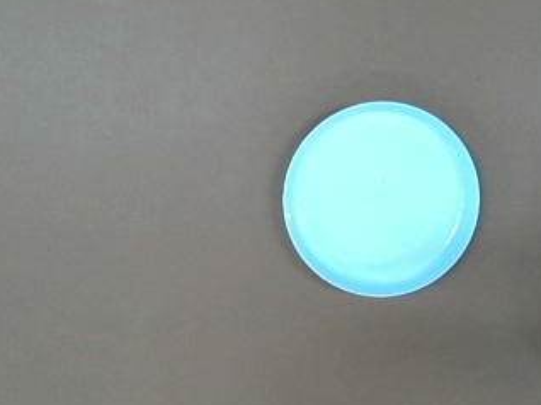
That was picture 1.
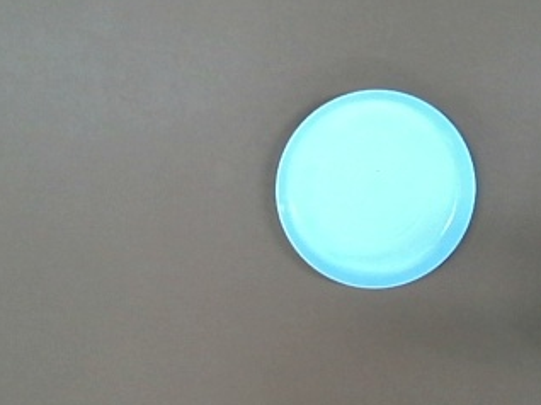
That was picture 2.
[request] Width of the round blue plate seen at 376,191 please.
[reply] 7.4 inches.
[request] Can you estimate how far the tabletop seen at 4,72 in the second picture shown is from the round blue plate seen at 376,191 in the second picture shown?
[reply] 14.6 inches.
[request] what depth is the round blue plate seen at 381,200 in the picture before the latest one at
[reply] 25.0 inches.
